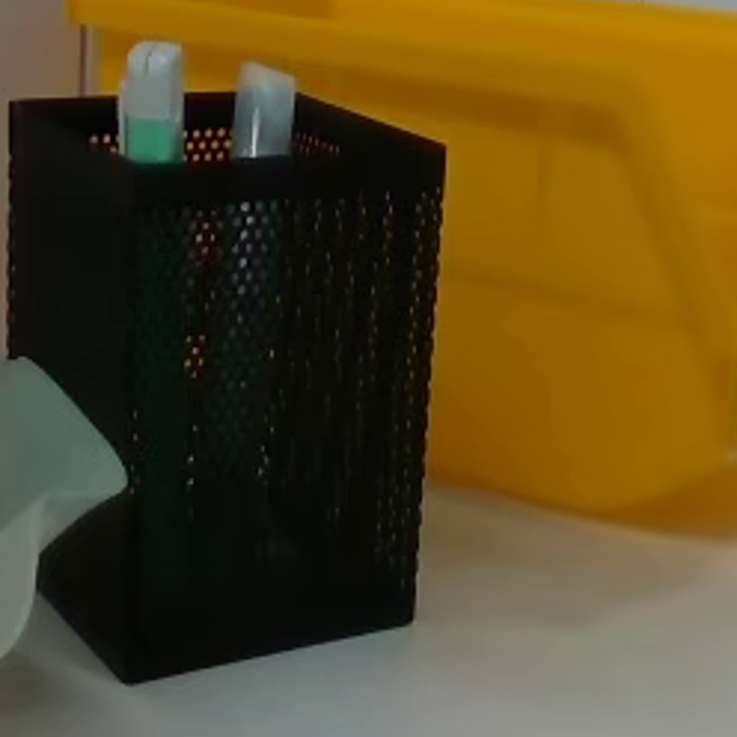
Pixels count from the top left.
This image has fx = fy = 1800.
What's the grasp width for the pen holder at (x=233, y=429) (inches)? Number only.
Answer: 3.1
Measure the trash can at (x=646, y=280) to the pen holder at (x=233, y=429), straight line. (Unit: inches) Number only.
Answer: 4.8
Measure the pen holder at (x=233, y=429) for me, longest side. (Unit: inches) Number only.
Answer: 5.2
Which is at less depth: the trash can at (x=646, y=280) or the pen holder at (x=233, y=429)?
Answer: pen holder
